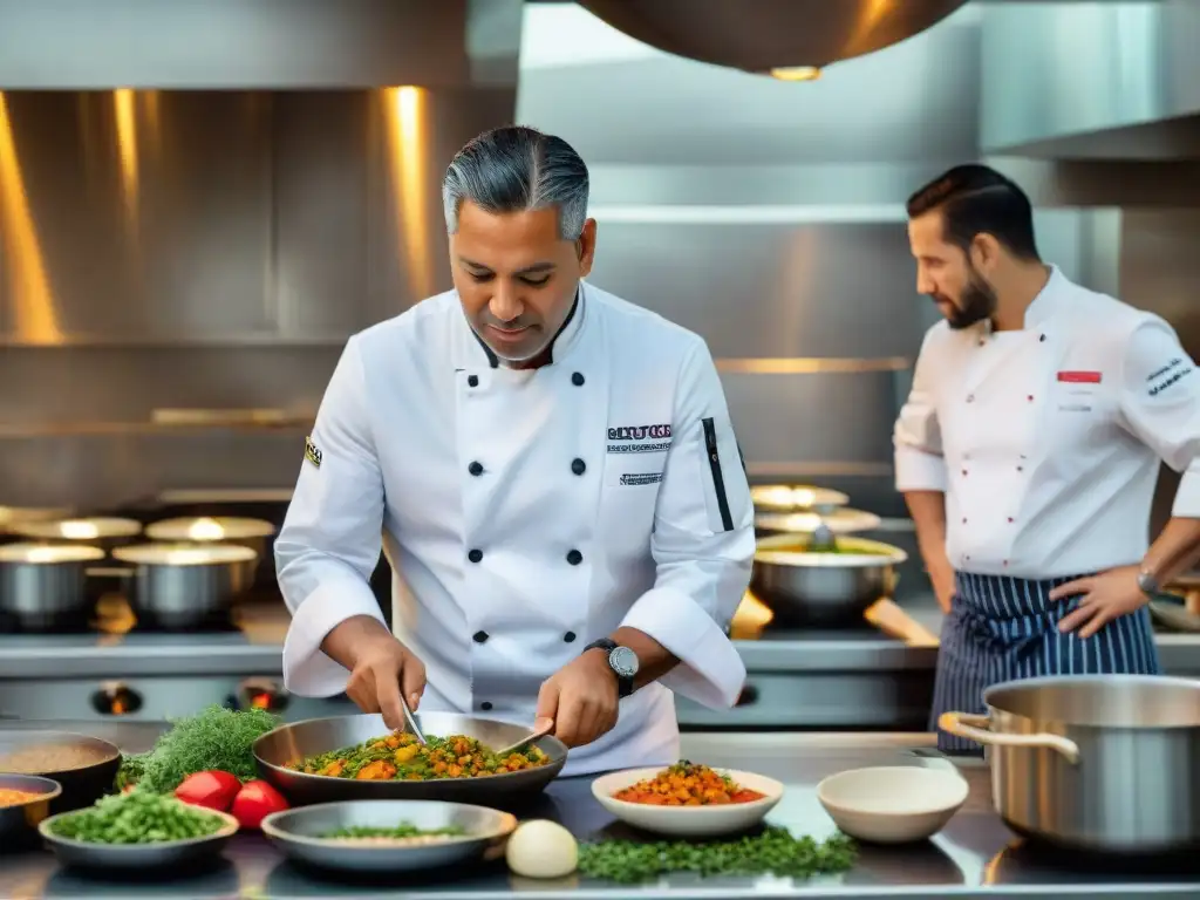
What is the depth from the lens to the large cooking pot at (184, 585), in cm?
375.6
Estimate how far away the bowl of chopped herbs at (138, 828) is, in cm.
174.6
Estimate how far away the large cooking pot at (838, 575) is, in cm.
390.6
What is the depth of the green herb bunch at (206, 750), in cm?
207.4
